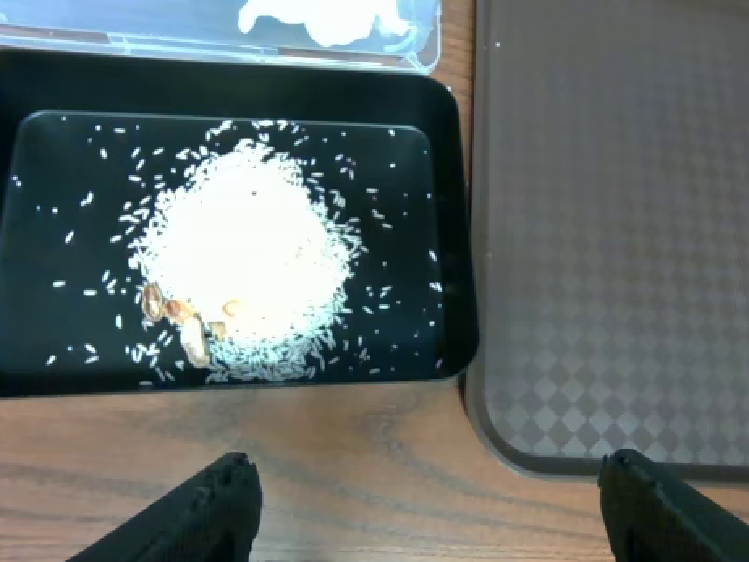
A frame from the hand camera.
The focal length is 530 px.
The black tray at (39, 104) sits 34.7 centimetres from the gripper's fingertips.
